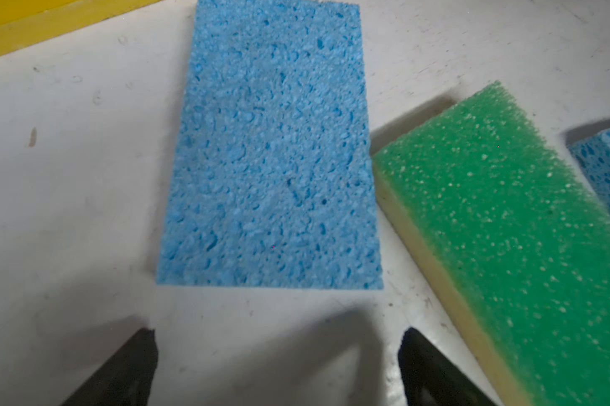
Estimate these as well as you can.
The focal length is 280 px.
If x-coordinates increased from the right edge toward the left edge, would the bright green sponge at (559,305) have a higher x-coordinate than the blue sponge at (270,211)?
Answer:
No
If the bright green sponge at (559,305) is towed to the right on screen, is it being pulled toward the blue sponge at (270,211)?
Answer:
No
